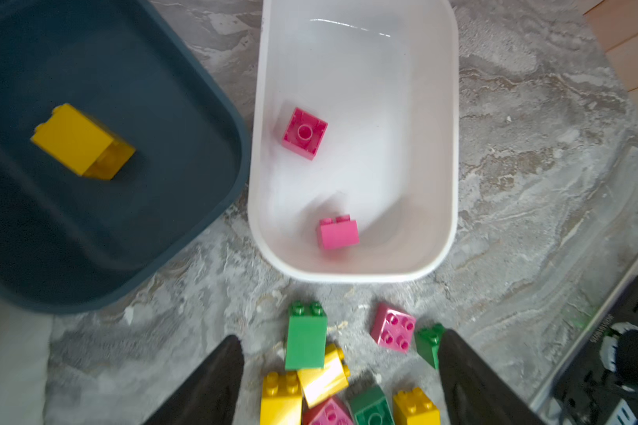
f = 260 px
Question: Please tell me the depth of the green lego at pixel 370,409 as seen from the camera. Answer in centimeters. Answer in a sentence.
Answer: The camera sees the green lego at pixel 370,409 at a depth of 23.1 cm.

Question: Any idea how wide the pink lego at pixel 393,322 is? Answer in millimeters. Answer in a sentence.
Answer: The real width of the pink lego at pixel 393,322 is roughly 37 mm.

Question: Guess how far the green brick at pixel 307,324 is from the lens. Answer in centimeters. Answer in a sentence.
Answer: Relative to the camera, the green brick at pixel 307,324 sits at a depth of 21.4 cm.

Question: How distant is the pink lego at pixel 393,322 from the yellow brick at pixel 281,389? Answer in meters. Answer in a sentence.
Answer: A straight line from the yellow brick at pixel 281,389 to the pink lego at pixel 393,322 would be 0.109 m long.

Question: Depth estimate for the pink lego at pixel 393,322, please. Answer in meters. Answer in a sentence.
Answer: From the lens, the pink lego at pixel 393,322 is about 0.244 m away.

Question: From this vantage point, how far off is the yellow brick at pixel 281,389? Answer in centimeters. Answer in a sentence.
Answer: In camera coordinates, the yellow brick at pixel 281,389 has a depth of 21.6 cm.

